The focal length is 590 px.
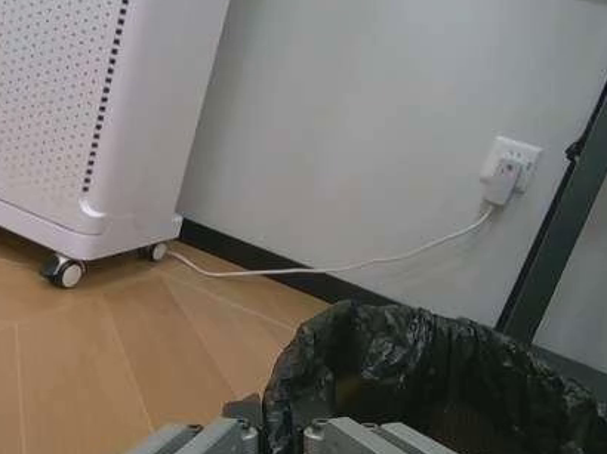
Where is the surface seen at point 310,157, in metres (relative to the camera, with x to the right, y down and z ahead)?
(0.011, -0.146, 1.275)

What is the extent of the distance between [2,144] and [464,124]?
839 millimetres

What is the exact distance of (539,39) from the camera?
113.0 cm

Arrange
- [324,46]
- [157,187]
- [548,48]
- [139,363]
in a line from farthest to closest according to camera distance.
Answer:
[324,46], [548,48], [157,187], [139,363]

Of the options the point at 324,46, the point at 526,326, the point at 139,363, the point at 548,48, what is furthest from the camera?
the point at 324,46

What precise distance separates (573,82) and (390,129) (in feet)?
1.087

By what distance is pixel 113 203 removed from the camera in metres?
0.924

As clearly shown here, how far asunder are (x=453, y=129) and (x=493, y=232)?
216mm

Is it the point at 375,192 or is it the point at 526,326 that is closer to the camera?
the point at 526,326

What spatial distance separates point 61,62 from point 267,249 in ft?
2.010

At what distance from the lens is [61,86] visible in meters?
0.870

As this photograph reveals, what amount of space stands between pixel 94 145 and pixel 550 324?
905 millimetres

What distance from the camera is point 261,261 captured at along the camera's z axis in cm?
131.4

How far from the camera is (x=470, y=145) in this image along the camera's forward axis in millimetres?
1180

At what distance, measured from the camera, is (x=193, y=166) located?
4.437ft

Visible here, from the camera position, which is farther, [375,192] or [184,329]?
[375,192]

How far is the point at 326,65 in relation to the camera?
1.245 m

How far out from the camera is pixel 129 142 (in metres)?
0.909

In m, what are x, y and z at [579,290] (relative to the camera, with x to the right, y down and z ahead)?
(0.521, 0.124, 1.153)

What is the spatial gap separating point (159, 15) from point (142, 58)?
0.220 feet

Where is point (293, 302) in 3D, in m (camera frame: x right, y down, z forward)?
(-0.022, 0.159, 1.218)

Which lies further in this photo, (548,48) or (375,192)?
(375,192)

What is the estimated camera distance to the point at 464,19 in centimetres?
116.3
